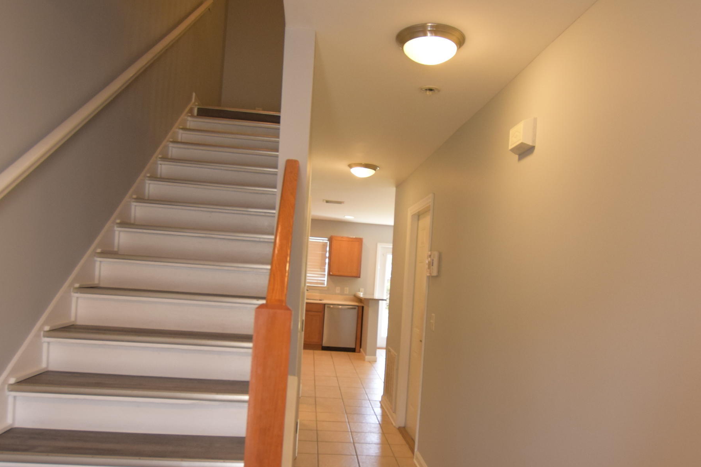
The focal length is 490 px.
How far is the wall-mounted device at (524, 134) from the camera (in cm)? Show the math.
Endpoints: (522, 120), (522, 153)
Actual size ~ 14.8 cm
Apparent size = 153 - 120 = 33 px
Distance = focal length * actual size / apparent size = 490 * 14.8 / 33 = 219.8 cm
